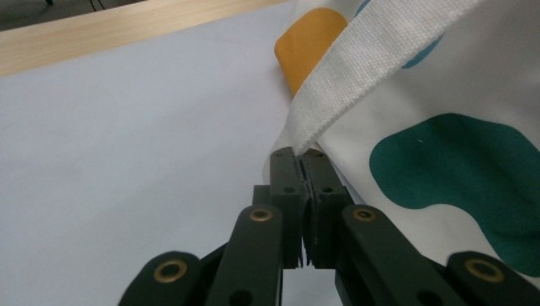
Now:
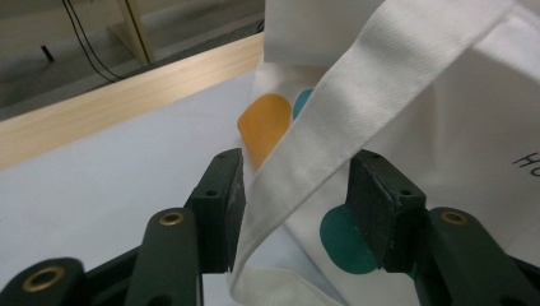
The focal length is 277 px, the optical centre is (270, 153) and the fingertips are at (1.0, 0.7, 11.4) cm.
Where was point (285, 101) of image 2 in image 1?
[339, 15]
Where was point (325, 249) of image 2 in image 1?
[375, 180]
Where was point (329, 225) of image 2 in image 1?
[381, 155]
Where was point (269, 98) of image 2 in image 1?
[319, 13]
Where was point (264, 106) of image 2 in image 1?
[312, 22]
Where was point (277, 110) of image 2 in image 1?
[328, 25]
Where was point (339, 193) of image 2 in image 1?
[400, 117]
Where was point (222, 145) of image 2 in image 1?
[254, 74]
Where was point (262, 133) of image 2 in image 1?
[308, 52]
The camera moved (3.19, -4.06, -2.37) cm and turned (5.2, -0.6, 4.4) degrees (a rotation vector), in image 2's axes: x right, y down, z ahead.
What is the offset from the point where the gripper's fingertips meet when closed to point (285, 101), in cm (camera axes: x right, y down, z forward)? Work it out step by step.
Match in image 1: (339, 15)
Lens distortion: small
Corrected for the turn = (339, 15) rotated by (-5.2, 0.6, -4.4) degrees = (330, 40)
Disparity in y = 40 − 101 = -61 px
Pixels from centre = 40 − 153 = -113 px
Depth = (focal length × move down − pixels from centre × move ahead) ÷ disparity = (277 × (-4.06) − (-113) × (-2.37)) ÷ (-61) = (-1124.62 − 267.81) ÷ (-61) = -1392.43 ÷ (-61) = 22.8 cm
Right of the camera = (x − centre x) × depth ÷ focal length = (285 − 270) × 22.8 ÷ 277 = 1.2 cm
Down from the camera = (y − centre y) × depth ÷ focal length = (101 − 153) × 22.8 ÷ 277 = -4.3 cm
Offset = (right, down, depth) − fingertips = (1.2, -4.3, 22.8) − (1.0, 0.7, 11.4) = (0.2, -5.0, 11.4) cm
Is that point where the fingertips would close? no
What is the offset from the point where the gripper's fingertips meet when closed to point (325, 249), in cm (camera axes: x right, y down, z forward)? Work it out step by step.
Match in image 1: (375, 180)
Lens distortion: small
Corrected for the turn = (375, 180) rotated by (-5.2, 0.6, -4.4) degrees = (382, 197)
Disparity in x = 382 − 325 = 57 px
Pixels from centre = 382 − 270 = 112 px
Depth = (focal length × move right − pixels from centre × move ahead) ÷ disparity = (277 × 3.19 − 112 × (-2.37)) ÷ 57 = (883.63 − (-265.44)) ÷ 57 = 1149.07 ÷ 57 = 20.2 cm
Right of the camera = (x − centre x) × depth ÷ focal length = (325 − 270) × 20.2 ÷ 277 = 4.0 cm
Down from the camera = (y − centre y) × depth ÷ focal length = (249 − 153) × 20.2 ÷ 277 = 7.0 cm
Offset = (right, down, depth) − fingertips = (4.0, 7.0, 20.2) − (1.0, 0.7, 11.4) = (3.0, 6.3, 8.8) cm
Is that point where the fingertips would close? no
